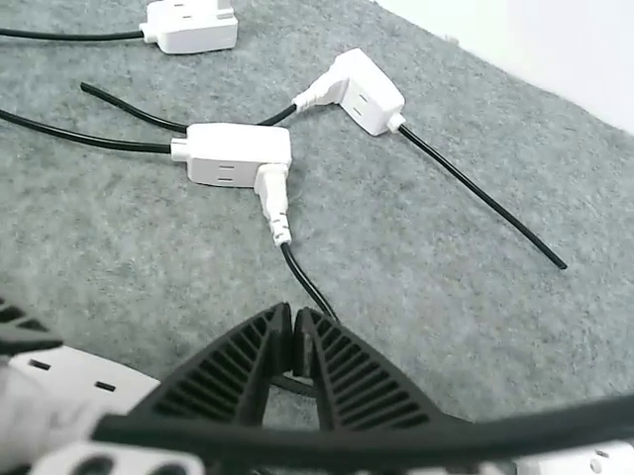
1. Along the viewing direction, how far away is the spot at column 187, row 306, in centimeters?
~19.1 centimeters.
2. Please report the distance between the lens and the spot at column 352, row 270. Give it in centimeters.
~22.6 centimeters.
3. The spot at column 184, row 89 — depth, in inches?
~10.3 inches.
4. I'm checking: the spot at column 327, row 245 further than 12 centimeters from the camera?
Yes.
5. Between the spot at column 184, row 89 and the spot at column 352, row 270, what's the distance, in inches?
~5.7 inches.
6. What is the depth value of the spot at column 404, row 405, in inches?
~3.4 inches.
